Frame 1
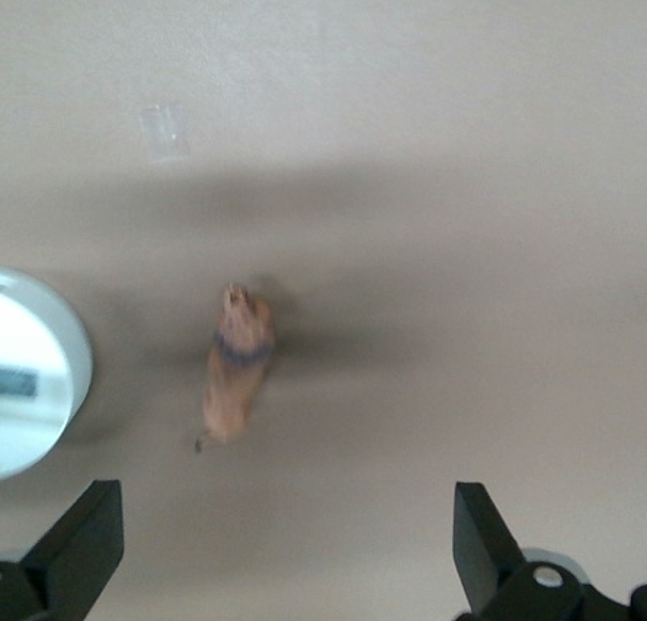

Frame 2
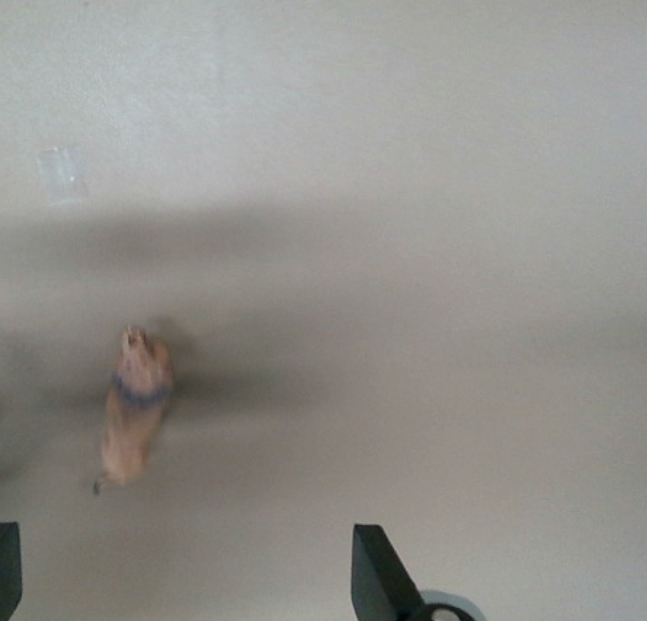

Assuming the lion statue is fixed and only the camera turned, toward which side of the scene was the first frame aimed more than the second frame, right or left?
left
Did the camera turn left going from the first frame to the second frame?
no
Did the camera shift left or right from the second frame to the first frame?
left
